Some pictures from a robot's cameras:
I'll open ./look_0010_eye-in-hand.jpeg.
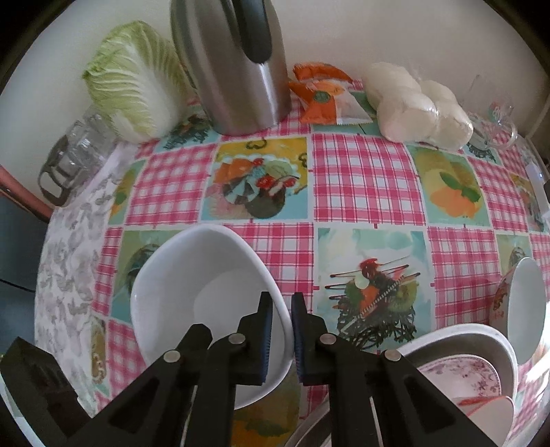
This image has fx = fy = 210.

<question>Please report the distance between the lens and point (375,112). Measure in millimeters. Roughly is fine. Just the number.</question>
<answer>239</answer>
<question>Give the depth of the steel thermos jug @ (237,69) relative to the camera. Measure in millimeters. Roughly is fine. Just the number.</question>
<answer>167</answer>
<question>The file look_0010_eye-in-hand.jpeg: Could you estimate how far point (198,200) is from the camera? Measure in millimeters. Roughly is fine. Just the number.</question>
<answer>224</answer>
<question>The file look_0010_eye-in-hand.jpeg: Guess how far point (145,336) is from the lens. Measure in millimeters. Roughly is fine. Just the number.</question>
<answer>118</answer>
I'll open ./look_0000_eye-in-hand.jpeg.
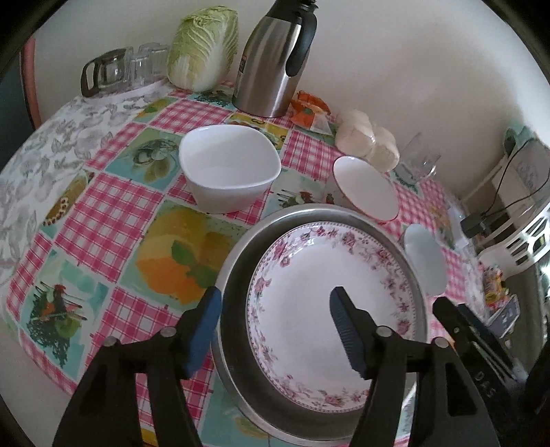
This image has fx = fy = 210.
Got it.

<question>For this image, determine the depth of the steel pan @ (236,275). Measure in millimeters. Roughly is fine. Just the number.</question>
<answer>155</answer>
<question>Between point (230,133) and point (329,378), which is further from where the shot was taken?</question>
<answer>point (230,133)</answer>
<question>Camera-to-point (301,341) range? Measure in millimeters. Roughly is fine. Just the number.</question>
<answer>167</answer>
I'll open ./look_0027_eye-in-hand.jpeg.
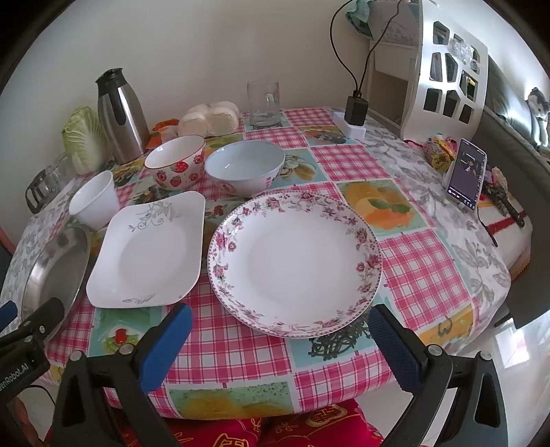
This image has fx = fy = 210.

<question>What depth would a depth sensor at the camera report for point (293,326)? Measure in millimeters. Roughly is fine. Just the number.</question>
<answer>176</answer>
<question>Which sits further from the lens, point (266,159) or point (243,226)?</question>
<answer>point (266,159)</answer>
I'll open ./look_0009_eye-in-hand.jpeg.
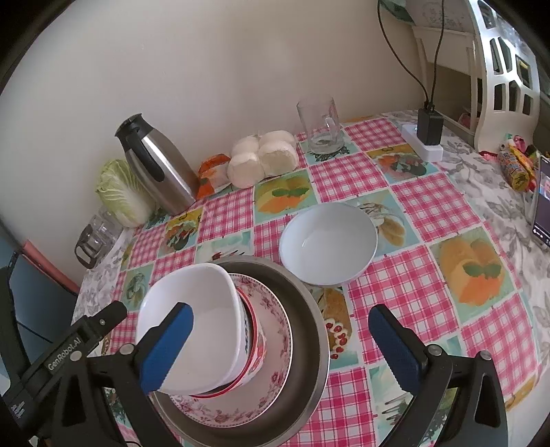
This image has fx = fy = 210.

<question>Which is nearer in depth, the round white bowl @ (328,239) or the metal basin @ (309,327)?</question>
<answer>metal basin</answer>
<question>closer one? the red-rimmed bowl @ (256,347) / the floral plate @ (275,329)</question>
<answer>red-rimmed bowl</answer>
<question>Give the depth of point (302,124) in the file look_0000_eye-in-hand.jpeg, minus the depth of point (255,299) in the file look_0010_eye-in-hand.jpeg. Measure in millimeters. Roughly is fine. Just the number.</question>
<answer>213</answer>
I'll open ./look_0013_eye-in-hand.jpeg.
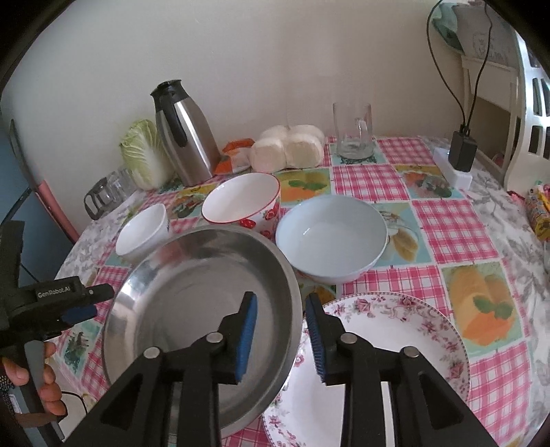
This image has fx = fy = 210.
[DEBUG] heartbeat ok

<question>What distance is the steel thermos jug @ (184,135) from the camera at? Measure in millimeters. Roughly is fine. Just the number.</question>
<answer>359</answer>
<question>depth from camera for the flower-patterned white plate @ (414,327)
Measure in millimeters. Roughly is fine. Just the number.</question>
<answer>157</answer>
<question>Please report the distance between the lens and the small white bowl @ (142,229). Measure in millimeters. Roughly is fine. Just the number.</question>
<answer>338</answer>
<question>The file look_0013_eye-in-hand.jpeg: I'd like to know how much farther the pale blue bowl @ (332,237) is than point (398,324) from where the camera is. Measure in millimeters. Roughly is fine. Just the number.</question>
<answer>68</answer>
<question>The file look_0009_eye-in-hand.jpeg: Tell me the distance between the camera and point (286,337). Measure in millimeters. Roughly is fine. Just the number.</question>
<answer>184</answer>
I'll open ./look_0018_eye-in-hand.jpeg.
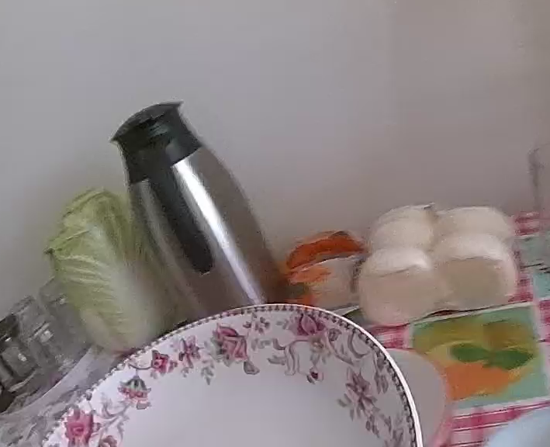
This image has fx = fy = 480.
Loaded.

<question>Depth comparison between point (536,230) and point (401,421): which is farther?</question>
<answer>point (536,230)</answer>
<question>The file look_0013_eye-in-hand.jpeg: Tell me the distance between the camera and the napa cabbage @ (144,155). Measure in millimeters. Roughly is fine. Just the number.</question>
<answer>443</answer>
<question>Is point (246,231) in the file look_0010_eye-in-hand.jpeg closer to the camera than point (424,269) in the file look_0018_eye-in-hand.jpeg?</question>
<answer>Yep</answer>
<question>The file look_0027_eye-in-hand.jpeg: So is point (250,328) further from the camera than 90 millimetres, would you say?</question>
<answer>Yep</answer>
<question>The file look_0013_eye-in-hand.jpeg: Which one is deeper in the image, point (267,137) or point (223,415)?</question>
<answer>point (267,137)</answer>
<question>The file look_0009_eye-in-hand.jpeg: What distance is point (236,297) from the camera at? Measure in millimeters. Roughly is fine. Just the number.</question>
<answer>144</answer>
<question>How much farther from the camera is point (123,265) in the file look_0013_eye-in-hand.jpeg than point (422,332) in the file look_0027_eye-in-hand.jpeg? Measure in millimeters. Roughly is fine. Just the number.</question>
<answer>169</answer>
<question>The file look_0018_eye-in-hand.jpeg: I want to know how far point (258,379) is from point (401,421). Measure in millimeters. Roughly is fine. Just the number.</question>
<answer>82</answer>
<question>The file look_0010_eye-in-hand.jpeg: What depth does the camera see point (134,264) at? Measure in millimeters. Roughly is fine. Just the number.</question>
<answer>210</answer>
